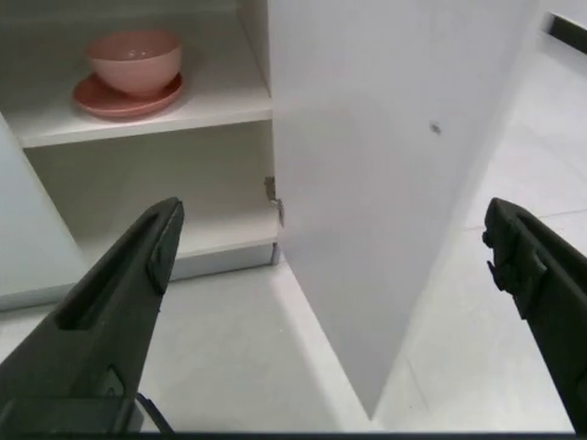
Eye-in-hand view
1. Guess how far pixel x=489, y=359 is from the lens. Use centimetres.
Around 75.3 cm.
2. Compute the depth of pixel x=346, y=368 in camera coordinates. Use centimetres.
Around 62.3 cm.
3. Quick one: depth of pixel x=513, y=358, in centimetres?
Around 75.4 cm.
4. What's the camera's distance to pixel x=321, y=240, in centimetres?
Around 58.2 cm.
